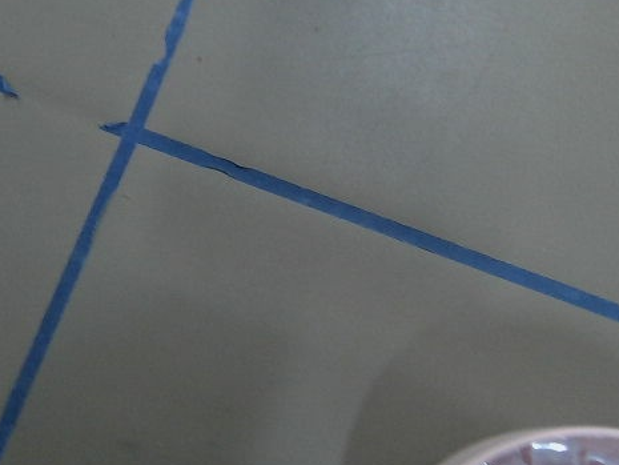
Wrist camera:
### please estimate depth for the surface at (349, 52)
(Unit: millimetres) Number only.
383

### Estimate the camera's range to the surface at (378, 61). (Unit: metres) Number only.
0.384

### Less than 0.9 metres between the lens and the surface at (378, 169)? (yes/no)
Yes.

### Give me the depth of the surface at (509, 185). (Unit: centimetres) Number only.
38.2

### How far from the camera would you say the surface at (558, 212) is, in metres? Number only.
0.382

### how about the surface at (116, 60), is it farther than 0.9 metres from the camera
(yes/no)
No.

